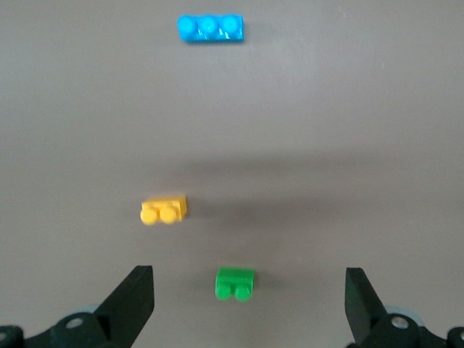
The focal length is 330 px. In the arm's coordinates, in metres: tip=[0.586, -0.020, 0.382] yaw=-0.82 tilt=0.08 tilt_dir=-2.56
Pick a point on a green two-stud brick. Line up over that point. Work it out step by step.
Green two-stud brick: pixel (235, 282)
Spot straight below the gripper: (268, 149)
Gap right in the picture ≈ -0.061 m
Gap up in the picture ≈ -0.224 m
Picture right, in the arm's axes = (cos(yaw), sin(yaw)) = (cos(-0.82), sin(-0.82)) = (0.682, -0.731)
Picture up, in the arm's axes = (-sin(yaw), cos(yaw)) = (0.731, 0.682)
Move = gap right × picture right + gap up × picture up = -0.061 × (0.682, -0.731) + (-0.224) × (0.731, 0.682) = (-0.205, -0.108) m
Goal = tip + move = (0.586, -0.020) + (-0.205, -0.108) = (0.381, -0.128) m
Distance to move = √((-0.205)² + (-0.108)²) = 0.232 m
Already lined up (within 0.02 m)? 0.232 ≥ 0.02, so no
